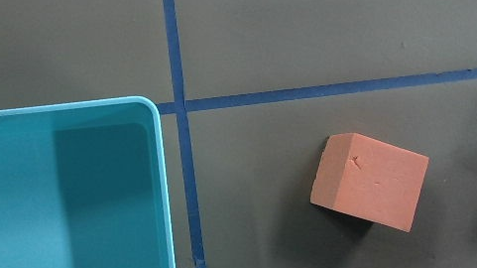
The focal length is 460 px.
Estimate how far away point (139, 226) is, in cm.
39.0
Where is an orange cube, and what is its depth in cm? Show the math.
Pixel: (369, 179)
Endpoints: (319, 164), (419, 193)
Apparent size = sqrt((419 - 319)**2 + (193 - 164)**2) = 104 px
Actual size ~ 8.0 cm
Distance from the camera = focal length * actual size / apparent size = 460 * 8.0 / 104 = 35.4 cm
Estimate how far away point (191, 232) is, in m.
0.40
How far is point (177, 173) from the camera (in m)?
0.40
